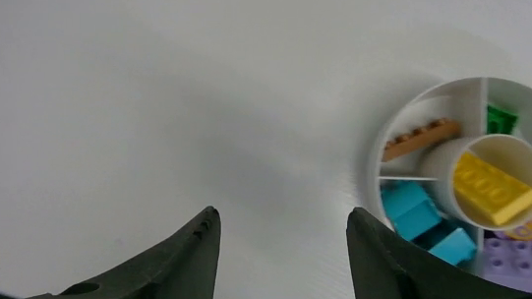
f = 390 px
Input: If a horizontal line sweeps down the photo from its top edge, which would it touch first, the yellow brick at (x=491, y=191) or the purple square brick at (x=507, y=260)?
A) the yellow brick B) the purple square brick
Output: A) the yellow brick
Input: With the camera held level facing north, which way from centre lies the yellow brick at (x=491, y=191), east or west?
A) east B) west
Output: A) east
Input: Which side of the purple square brick at (x=507, y=260) do I nudge, right or left, so it ends up closer to the middle of the image?
A) left B) right
Output: B) right
